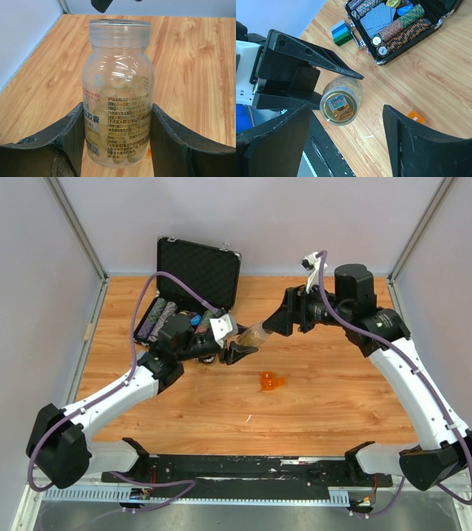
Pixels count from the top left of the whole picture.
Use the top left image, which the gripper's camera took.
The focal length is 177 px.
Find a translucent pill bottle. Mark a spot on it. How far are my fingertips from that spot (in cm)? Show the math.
Where the fingertips would meet: pixel (118, 106), depth ≈ 14.9 cm
Translucent pill bottle: pixel (118, 92), depth ≈ 10.2 cm
Forward = object depth − fingertip depth = 10.2 − 14.9 = -4.7 cm
Right of the fingertips ≈ 0.0 cm
Down from the fingertips ≈ -1.4 cm
Straight-line distance = √(forward² + right² + down²) = √((-4.7)² + 0.0² + (-1.4)²) = 4.9 cm
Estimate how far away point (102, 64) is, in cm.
10.2
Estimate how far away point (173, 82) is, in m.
0.47
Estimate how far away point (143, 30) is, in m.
0.10
